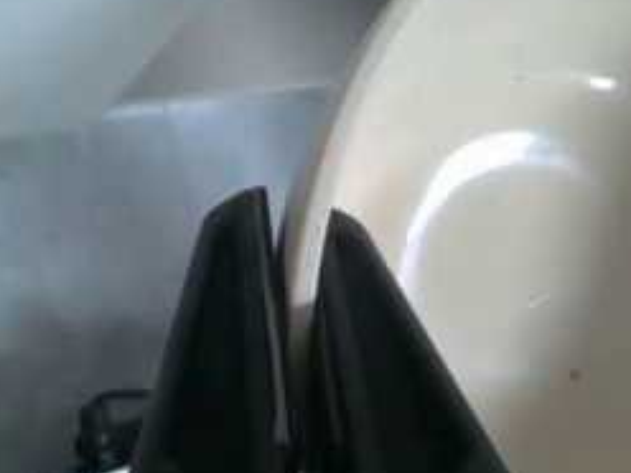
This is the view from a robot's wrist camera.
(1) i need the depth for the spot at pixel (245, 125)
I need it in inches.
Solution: approx. 37.4 inches
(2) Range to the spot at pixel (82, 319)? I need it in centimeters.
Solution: approx. 84.0 centimeters
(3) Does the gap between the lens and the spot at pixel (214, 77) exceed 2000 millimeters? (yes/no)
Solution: no
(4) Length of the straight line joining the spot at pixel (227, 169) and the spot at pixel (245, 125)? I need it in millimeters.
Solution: approx. 56 millimeters
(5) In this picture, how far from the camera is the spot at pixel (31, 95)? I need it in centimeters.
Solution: approx. 59.5 centimeters
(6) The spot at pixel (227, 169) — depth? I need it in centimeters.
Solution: approx. 93.4 centimeters
